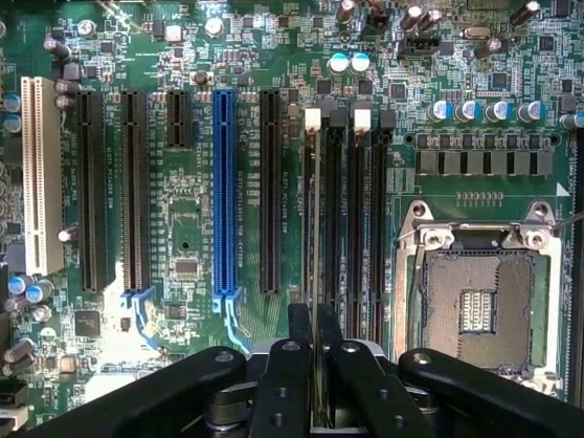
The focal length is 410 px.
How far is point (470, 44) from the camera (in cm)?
18.4
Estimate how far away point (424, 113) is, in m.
0.186
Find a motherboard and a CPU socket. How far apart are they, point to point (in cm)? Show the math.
Motherboard: pixel (185, 239), depth ≈ 19.1 cm
CPU socket: pixel (478, 302), depth ≈ 18.8 cm
Gap across the image ≈ 13.8 cm
Depth gap = 19.1 - 18.8 = 0.3 cm
Total distance = √(gap across the image² + depth gap²) = √(13.8² + 0.3²) = 13.8 cm
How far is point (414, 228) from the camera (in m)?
0.187
